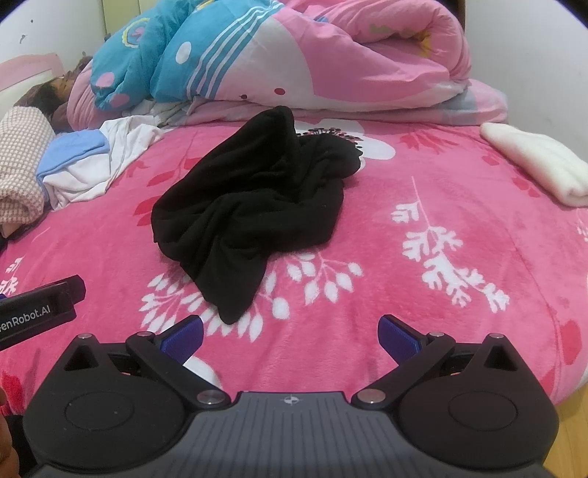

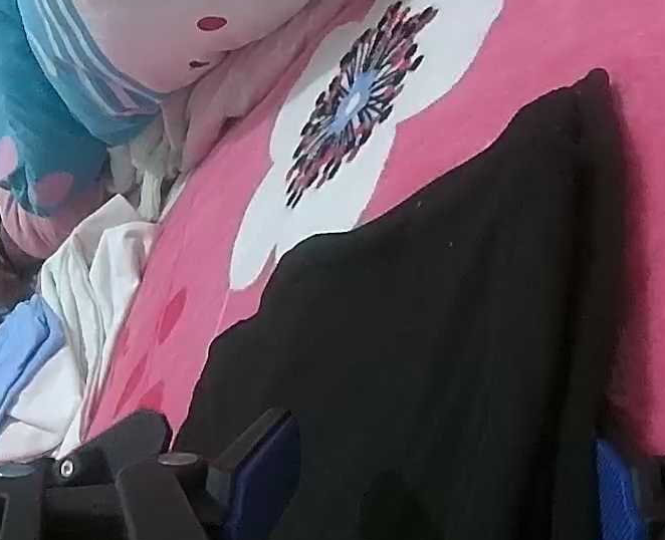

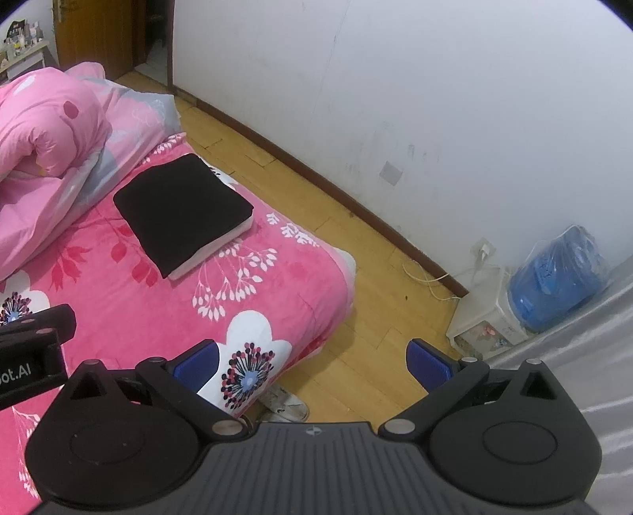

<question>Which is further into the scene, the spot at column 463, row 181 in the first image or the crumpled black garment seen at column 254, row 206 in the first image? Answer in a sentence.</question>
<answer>The spot at column 463, row 181 in the first image is deeper.</answer>
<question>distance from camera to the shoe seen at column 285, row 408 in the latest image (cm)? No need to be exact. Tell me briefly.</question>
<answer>Estimated at 86 centimeters.</answer>
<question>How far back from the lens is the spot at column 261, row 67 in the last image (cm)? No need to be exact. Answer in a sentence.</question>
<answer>It's 115 centimeters away.</answer>
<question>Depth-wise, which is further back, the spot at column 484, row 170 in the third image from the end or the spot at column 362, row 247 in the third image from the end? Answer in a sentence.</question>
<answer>The more distant is the spot at column 484, row 170 in the third image from the end.</answer>
